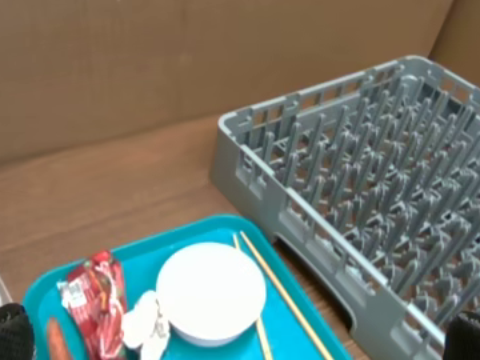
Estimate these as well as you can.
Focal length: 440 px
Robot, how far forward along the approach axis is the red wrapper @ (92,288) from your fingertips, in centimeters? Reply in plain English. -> The fingertips would draw even with the red wrapper @ (92,288) after a forward move of 32.0 cm.
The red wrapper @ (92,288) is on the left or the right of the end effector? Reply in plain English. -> The red wrapper @ (92,288) is positioned to the gripper's left.
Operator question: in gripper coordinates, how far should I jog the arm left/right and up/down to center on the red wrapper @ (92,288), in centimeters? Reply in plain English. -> The in-plane displacement from the gripper axis to the red wrapper @ (92,288) amounts to 17.0 cm left and 26.7 cm down.
